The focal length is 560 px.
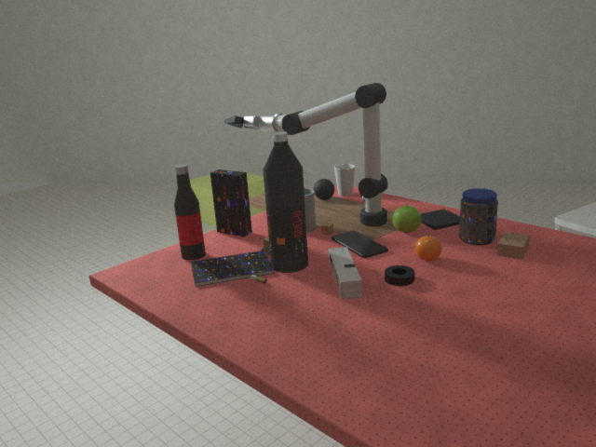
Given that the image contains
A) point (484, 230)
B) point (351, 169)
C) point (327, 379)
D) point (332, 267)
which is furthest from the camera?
point (351, 169)

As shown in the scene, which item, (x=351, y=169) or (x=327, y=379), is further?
(x=351, y=169)

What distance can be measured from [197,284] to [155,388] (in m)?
1.224

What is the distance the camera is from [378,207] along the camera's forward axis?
4.934 feet

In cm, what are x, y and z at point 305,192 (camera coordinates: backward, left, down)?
(-152.3, -2.2, -8.5)

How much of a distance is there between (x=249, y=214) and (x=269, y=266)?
0.257 metres

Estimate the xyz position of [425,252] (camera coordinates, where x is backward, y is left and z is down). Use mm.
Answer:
(-1256, -286, 66)

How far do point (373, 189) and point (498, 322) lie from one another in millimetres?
550

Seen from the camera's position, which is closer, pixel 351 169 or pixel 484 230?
pixel 484 230

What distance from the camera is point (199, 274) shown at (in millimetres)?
1269

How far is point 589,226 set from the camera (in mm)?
2396

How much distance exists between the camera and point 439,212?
5.087ft

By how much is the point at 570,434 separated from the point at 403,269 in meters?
0.515

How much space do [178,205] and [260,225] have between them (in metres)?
0.305

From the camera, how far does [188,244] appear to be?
4.443 ft

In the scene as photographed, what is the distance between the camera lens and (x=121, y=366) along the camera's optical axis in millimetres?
2436

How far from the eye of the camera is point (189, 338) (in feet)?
3.412

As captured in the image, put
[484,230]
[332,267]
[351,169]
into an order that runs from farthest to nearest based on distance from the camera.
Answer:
1. [351,169]
2. [484,230]
3. [332,267]

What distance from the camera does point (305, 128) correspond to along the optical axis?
1.517 m

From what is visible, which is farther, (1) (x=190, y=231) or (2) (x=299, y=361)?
(1) (x=190, y=231)

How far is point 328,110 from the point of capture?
1457 millimetres

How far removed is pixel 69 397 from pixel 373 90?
1.746m

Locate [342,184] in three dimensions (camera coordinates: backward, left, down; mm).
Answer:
(-1754, -139, -121)
